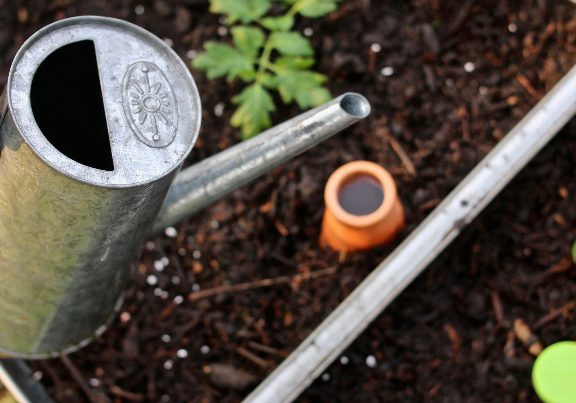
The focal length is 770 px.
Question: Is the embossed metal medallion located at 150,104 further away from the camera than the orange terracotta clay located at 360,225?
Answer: no

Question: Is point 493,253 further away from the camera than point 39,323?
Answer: yes

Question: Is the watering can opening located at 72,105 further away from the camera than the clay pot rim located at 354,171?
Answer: no

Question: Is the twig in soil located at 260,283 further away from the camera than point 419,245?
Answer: yes

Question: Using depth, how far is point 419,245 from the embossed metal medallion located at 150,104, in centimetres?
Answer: It's about 24.4 centimeters.

